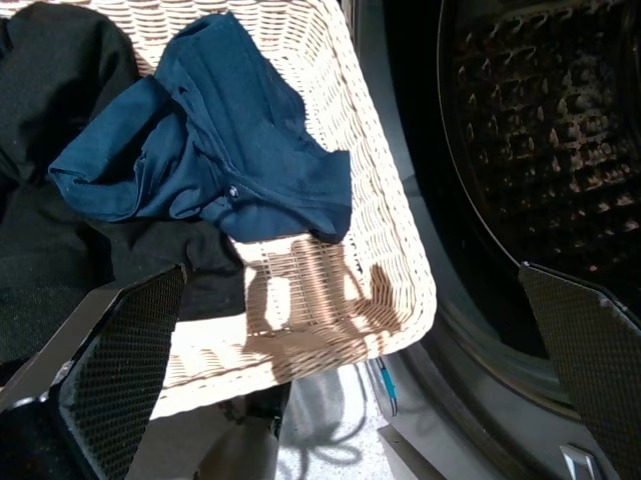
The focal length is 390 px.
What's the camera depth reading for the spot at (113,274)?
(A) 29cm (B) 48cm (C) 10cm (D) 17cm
A
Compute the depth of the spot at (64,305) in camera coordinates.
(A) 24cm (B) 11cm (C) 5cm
A
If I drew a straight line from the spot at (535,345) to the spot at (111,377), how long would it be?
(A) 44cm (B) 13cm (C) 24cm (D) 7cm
C
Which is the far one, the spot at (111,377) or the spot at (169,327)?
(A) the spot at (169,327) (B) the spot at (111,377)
A
